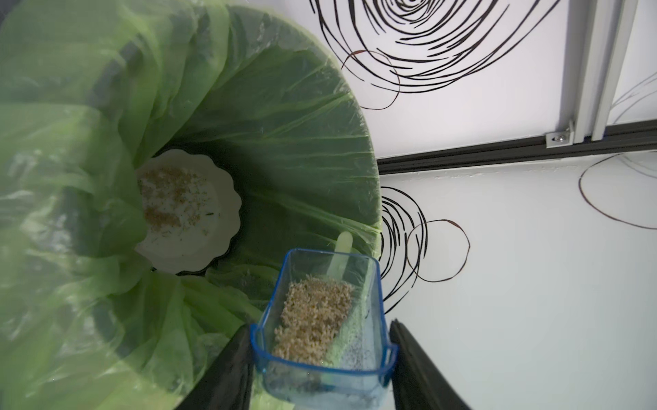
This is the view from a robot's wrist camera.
Question: Give the two-axis move, ignoring depth, that centers the gripper on the bin located at x=284, y=106. Answer in mm.
Answer: left by 33 mm / up by 70 mm

Question: If I'm looking through this camera, how far away is the bin located at x=284, y=106? Answer in mm.
Answer: approximately 192 mm

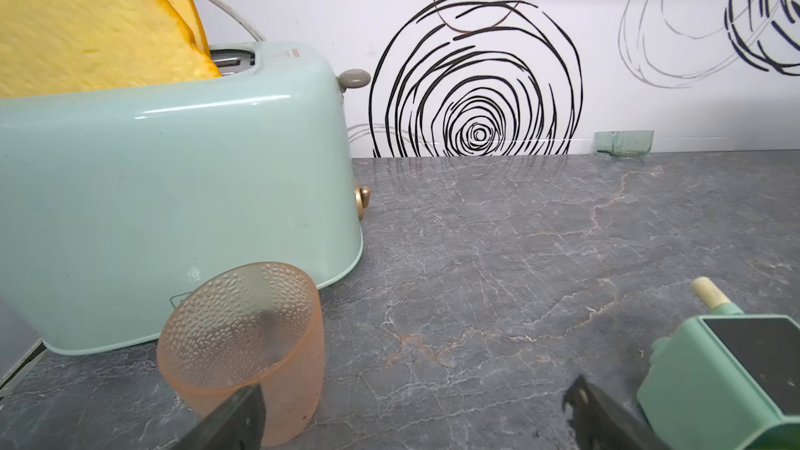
Question: If I'm looking through this camera, how far away is the toaster located at x=150, y=221? Answer in mm.
Answer: approximately 188 mm

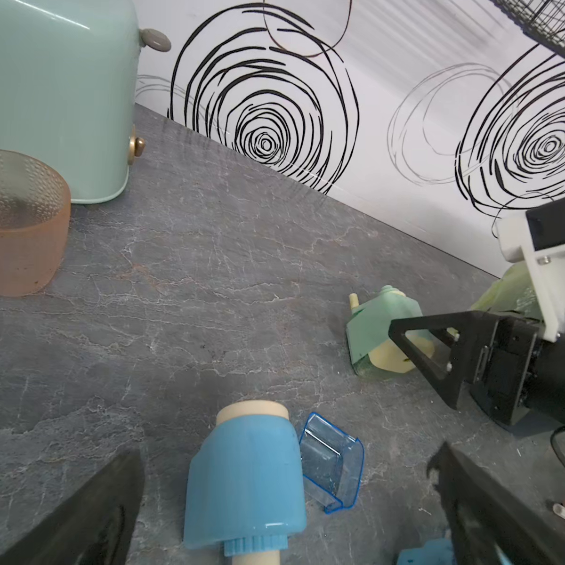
Question: If I'm looking through this camera, how far away is the blue pencil sharpener located at x=244, y=479? Answer in mm.
Answer: approximately 170 mm

